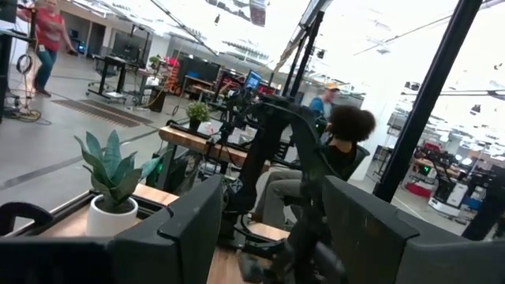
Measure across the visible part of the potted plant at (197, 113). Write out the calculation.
Physical size ≈ 17.7 cm
Opposite edges: (195, 101), (200, 124)
Size in pixels = √((200 - 195)² + (124 - 101)²) = 24 px
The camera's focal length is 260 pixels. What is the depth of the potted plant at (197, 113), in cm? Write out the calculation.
Distance = focal length · physical size / size in pixels = 260 · 17.7 / 24 = 191.8 cm
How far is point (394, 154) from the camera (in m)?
0.651
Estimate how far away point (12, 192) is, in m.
1.945
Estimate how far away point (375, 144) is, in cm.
463.0
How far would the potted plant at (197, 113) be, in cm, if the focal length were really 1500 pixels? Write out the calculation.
Distance = focal length · physical size / size in pixels = 1500 · 17.7 / 24 = 1106.2 cm
